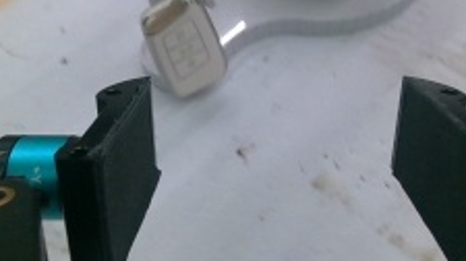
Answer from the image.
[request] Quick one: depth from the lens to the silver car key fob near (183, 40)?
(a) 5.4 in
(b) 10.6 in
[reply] b
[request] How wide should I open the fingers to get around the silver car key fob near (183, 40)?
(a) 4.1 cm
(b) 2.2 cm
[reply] a
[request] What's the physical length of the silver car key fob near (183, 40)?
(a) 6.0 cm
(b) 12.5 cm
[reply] a
